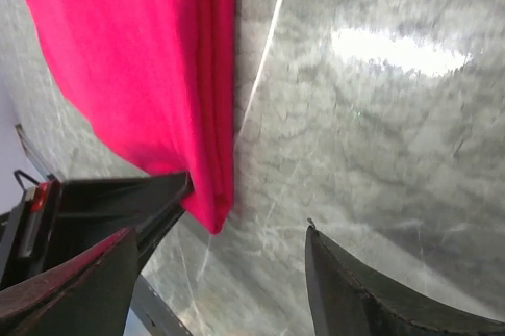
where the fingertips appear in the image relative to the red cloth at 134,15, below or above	below
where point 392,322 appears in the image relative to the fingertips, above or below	below
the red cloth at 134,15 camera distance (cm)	19
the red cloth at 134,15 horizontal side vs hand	left
